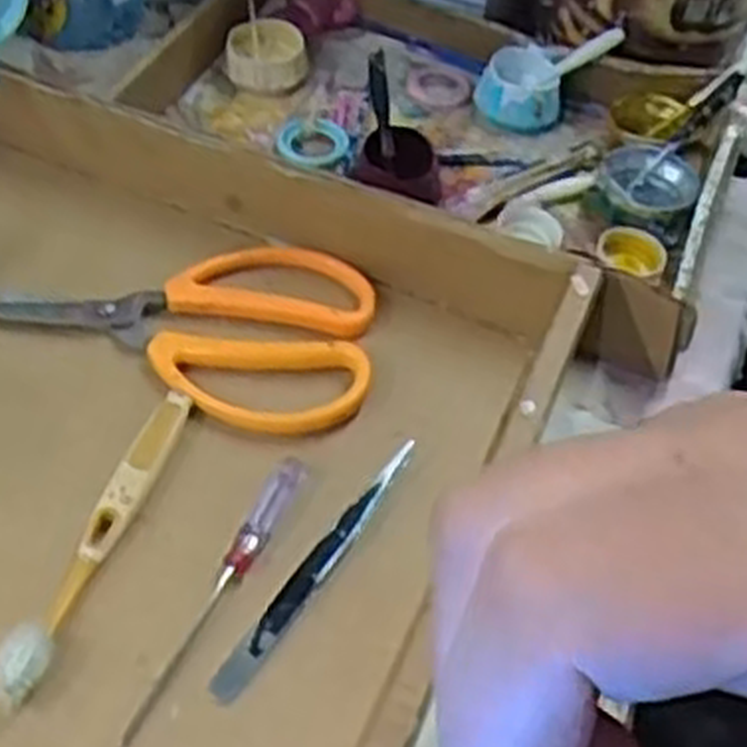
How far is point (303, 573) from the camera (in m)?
0.42
